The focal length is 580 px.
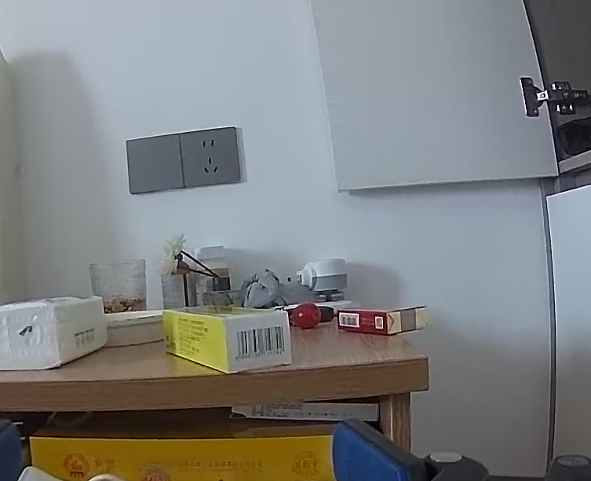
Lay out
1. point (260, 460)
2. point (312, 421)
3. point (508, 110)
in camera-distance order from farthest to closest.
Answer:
point (508, 110) > point (312, 421) > point (260, 460)

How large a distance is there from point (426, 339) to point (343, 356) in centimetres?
44.6

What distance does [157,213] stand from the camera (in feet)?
2.85

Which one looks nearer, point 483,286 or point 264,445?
point 264,445

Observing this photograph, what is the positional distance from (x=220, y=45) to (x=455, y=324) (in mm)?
556

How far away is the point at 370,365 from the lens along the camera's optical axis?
412 mm

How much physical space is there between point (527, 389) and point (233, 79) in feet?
2.18

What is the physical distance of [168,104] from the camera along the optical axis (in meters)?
0.88

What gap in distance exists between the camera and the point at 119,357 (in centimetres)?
52.0

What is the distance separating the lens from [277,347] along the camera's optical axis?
16.66 inches

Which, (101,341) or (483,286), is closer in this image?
(101,341)

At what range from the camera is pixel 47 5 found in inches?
34.62

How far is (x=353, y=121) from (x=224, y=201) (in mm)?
227

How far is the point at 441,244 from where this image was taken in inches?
34.05

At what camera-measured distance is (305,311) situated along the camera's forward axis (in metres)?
0.65

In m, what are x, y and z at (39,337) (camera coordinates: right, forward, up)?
(-0.219, 0.463, -0.083)

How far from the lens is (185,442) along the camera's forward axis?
451 mm

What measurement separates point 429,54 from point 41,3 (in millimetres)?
643

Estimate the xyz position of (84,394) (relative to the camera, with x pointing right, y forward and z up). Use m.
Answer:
(-0.158, 0.410, -0.117)

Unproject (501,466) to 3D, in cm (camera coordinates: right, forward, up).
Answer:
(34.8, 85.5, -34.9)

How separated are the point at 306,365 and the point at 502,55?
2.148 feet

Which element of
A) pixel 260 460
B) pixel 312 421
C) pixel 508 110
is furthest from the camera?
pixel 508 110

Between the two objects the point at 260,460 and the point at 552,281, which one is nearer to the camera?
the point at 260,460
